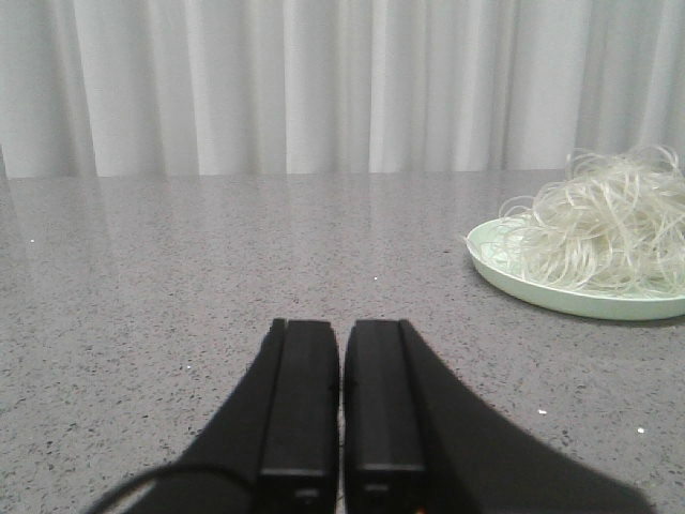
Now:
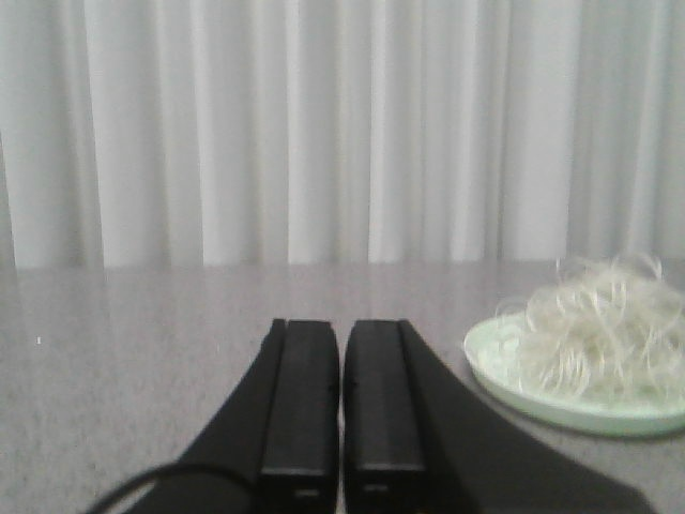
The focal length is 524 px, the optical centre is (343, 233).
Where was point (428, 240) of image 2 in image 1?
[431, 149]
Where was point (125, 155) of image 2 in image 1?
[112, 56]
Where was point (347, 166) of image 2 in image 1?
[347, 69]
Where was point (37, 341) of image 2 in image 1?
[31, 241]
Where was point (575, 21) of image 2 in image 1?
out of view
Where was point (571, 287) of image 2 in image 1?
[581, 181]
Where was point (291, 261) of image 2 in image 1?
[290, 171]
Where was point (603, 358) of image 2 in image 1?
[611, 248]
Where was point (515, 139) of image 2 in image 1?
[526, 39]
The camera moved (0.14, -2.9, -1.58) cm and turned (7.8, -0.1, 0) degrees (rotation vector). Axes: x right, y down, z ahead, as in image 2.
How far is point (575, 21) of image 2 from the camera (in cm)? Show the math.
Match in image 1: out of view, so can't triangulate
Depth ≈ 74.9 cm
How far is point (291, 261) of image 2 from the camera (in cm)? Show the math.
Match in image 1: (290, 171)
Lens distortion: small
Corrected for the turn = (290, 171) rotated by (-7.8, 0.1, 0) degrees = (291, 243)
Parallax in y = 243 − 261 = -18 px
Pixels from centre = 243 − 233 = 10 px
Depth = (focal length × move down − pixels from centre × move ahead) / parallax = (524 × (-2.9) − 10 × (-1.58)) / (-18) = (-1519.6 − (-15.8)) / (-18) = -1503.8 / (-18) = 83.5 cm
